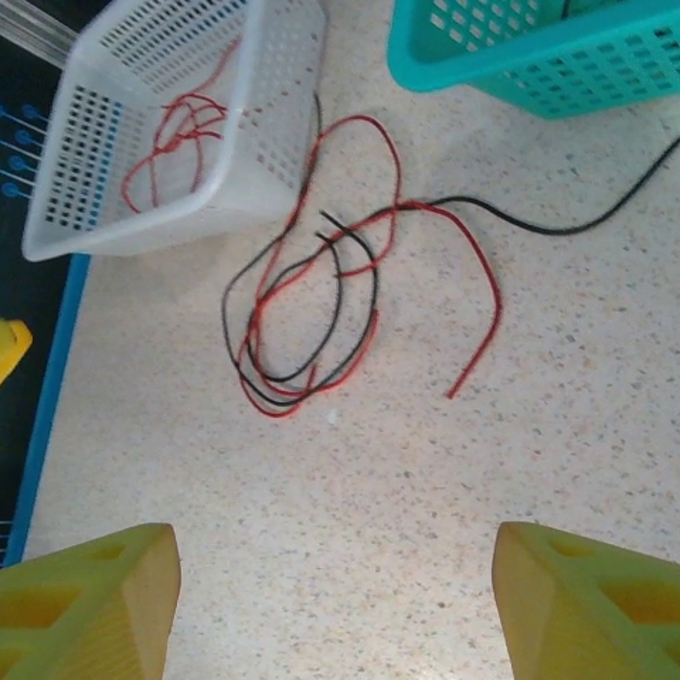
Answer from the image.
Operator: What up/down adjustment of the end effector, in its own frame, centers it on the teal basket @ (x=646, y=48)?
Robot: Up 82 millimeters
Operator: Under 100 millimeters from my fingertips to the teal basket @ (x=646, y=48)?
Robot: No
